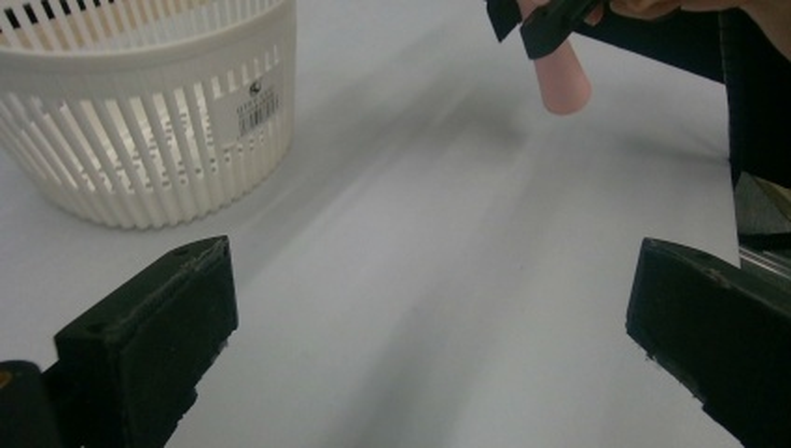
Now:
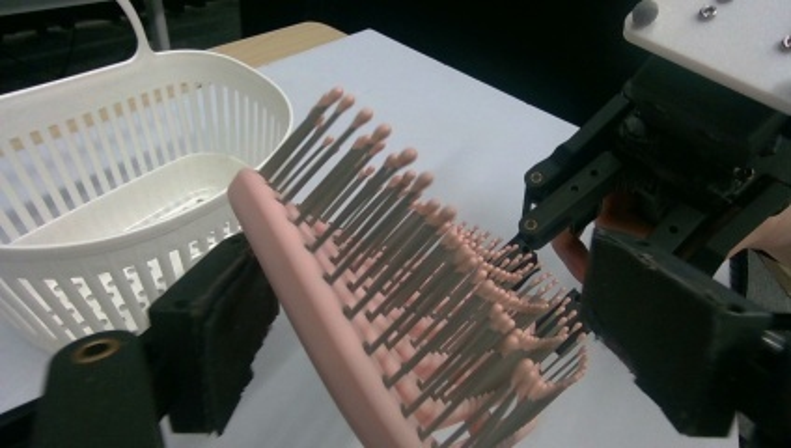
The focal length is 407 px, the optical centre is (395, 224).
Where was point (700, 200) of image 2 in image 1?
out of view
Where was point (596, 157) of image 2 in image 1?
out of view
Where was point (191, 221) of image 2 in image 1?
[212, 50]
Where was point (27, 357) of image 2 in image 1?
[67, 227]
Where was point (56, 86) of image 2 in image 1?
out of view
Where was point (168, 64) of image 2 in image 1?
out of view
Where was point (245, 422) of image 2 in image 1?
[278, 272]
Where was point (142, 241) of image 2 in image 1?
[169, 63]
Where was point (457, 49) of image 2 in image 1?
out of view
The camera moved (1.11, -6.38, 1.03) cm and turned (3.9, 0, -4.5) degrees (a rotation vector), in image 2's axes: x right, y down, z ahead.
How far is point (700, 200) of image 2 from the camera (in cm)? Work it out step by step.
Same point in image 1: out of view, so can't triangulate
Depth ≈ 14.8 cm
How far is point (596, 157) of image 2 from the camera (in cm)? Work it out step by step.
Same point in image 1: out of view, so can't triangulate
Depth ≈ 17.5 cm
